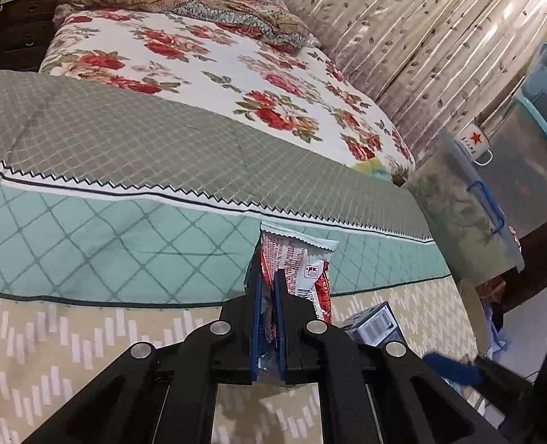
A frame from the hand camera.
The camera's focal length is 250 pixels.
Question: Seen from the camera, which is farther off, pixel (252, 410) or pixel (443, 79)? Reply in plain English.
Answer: Checking pixel (252, 410) against pixel (443, 79), the farther from the camera turns out to be pixel (443, 79).

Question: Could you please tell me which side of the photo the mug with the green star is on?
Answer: The star on the mug is actually red, and the mug is on the right side.

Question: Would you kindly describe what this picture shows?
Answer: A black gripper is near a clear and red plastic packet on a striped, quilted cover, with a floral fabric behind it and a translucent plastic container and a mug to the right.

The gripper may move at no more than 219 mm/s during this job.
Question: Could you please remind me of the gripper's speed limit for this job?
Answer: The gripper's speed limit is 219 mm/s.

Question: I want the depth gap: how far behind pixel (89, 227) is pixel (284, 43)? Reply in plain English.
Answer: The difference in camera distance, pixel (284, 43) minus pixel (89, 227), is 0.974 m.

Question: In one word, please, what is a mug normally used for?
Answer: Drinking

